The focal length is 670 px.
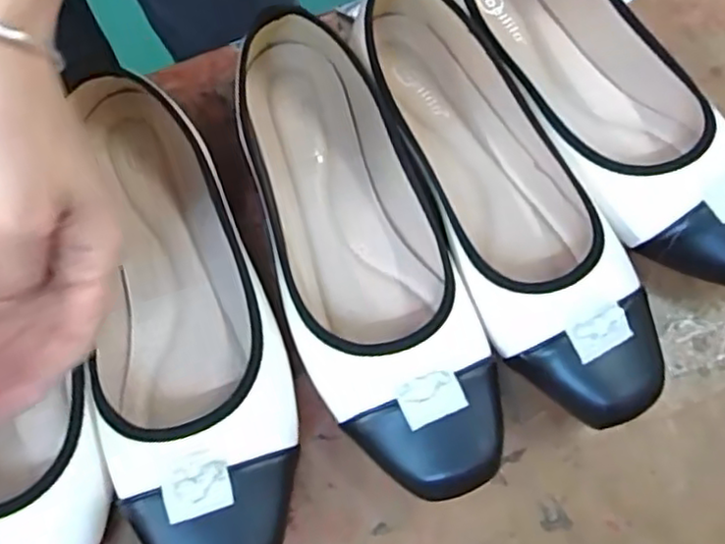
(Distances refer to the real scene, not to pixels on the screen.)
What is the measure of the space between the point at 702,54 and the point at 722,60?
0.012 m

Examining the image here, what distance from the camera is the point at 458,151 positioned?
14.30 inches

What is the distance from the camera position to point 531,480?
12.79 inches

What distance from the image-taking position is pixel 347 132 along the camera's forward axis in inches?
14.04

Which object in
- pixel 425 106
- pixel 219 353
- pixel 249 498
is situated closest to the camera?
pixel 249 498

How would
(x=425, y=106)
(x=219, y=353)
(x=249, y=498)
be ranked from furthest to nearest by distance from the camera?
1. (x=425, y=106)
2. (x=219, y=353)
3. (x=249, y=498)

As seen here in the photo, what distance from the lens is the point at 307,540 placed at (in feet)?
1.026

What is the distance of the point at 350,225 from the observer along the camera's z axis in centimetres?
34.8

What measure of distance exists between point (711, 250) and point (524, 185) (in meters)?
0.096

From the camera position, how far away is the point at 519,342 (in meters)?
0.309

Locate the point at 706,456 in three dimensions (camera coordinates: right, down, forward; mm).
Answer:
(169, 90, 332)

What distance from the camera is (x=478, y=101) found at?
1.202 feet

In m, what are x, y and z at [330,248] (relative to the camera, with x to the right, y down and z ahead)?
(-0.016, -0.012, 0.344)

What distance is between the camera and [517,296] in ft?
1.010

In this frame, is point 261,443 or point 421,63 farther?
point 421,63

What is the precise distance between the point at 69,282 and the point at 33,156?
0.170ft

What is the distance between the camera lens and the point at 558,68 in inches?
14.97

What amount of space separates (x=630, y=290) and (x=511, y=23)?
170 mm

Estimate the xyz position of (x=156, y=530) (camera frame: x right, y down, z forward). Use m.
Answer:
(-0.085, 0.107, 0.280)

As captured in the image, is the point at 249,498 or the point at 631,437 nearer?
the point at 249,498

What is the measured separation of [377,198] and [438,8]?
11.1 cm

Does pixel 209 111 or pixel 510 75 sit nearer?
pixel 510 75

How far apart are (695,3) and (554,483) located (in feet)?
0.998
